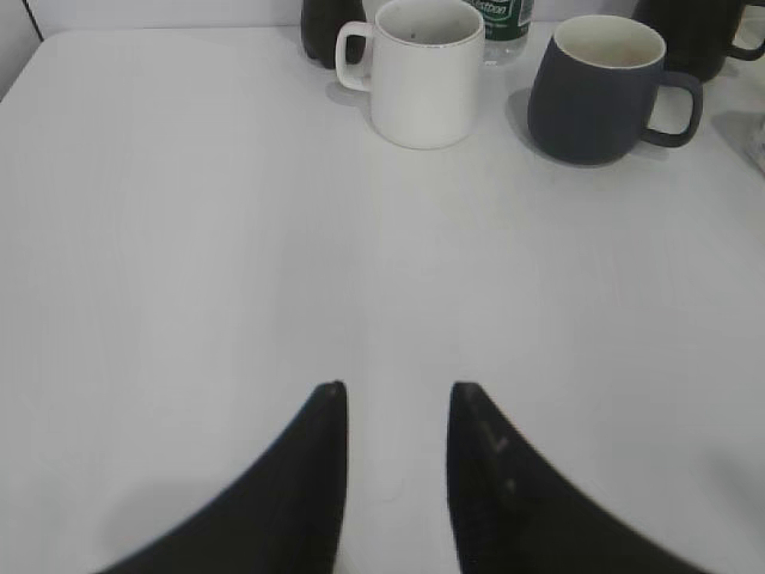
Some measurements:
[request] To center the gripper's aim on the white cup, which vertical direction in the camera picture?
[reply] Up
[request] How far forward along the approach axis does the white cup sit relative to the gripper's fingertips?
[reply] Around 35.2 centimeters
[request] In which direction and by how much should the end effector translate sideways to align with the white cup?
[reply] Right: 2.4 centimeters
